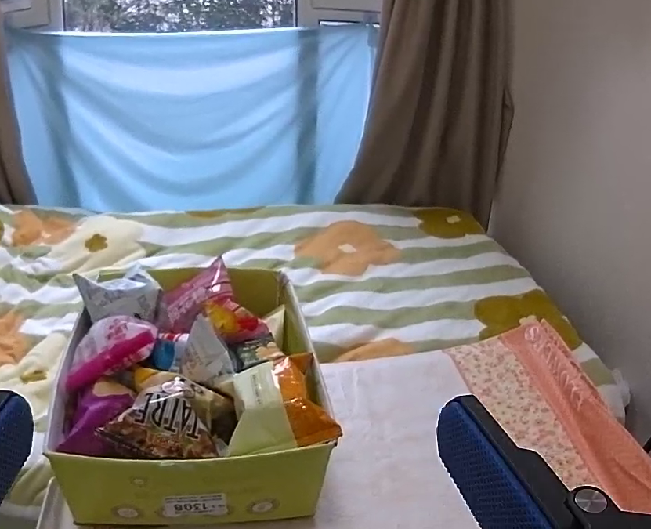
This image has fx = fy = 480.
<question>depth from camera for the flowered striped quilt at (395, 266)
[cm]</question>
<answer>135</answer>
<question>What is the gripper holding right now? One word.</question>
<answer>Nothing</answer>
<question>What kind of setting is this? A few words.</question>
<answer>a bedroom, by a window</answer>
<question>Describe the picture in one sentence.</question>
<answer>An open yellow-green box full of colorful snack packets sits in front of a bed with a flowered striped cover, with a blue cloth hung across the window behind and blue-padded gripper fingers at the edges.</answer>
